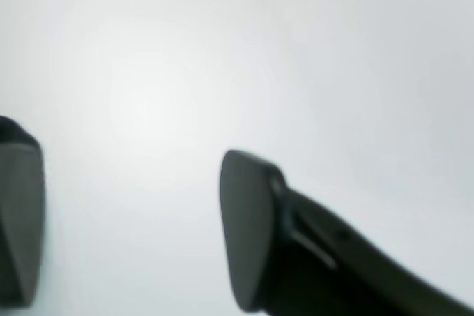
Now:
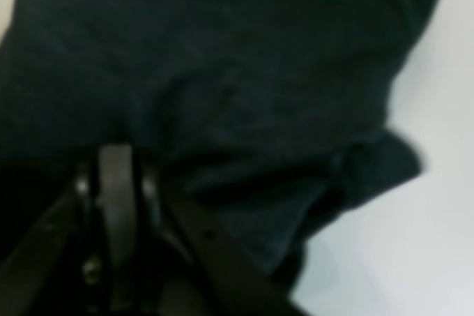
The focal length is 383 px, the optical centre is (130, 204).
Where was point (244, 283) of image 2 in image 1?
on the gripper
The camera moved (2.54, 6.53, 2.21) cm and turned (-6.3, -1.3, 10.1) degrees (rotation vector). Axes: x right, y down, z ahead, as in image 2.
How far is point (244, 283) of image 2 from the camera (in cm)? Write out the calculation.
In image 1: it moves with the camera, so can't triangulate
Estimated depth ≈ 6.9 cm
